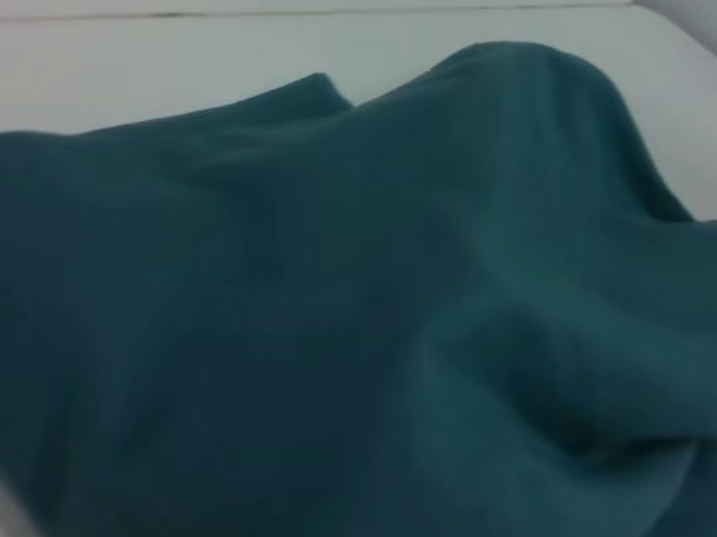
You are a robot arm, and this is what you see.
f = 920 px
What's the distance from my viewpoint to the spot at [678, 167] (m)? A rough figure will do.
0.53 m.
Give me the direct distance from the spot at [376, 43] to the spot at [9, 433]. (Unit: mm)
317 mm.
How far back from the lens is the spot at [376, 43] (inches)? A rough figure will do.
19 in.
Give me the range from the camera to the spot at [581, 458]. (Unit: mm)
257 mm.
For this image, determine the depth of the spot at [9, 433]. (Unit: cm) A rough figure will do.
22 cm.
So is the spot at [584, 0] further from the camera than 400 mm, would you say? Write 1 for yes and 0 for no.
1
